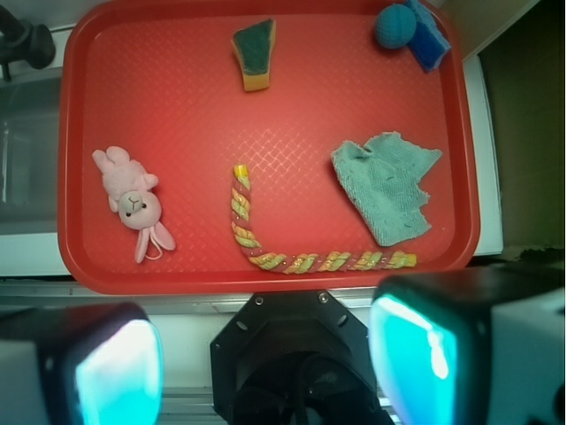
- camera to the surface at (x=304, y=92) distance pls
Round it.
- Seen from the camera, the surface at (x=304, y=92) lies at a depth of 29 cm.
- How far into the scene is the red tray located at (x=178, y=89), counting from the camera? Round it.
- Along the camera's viewing axis, the red tray located at (x=178, y=89) is 29 cm out.
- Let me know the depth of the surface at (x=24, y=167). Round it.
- The depth of the surface at (x=24, y=167) is 29 cm.
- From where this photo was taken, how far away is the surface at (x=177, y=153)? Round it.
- Seen from the camera, the surface at (x=177, y=153) lies at a depth of 29 cm.
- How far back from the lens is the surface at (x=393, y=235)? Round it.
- In camera coordinates, the surface at (x=393, y=235) has a depth of 28 cm.
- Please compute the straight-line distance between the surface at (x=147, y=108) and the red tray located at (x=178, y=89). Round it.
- The distance of the surface at (x=147, y=108) from the red tray located at (x=178, y=89) is about 4 cm.
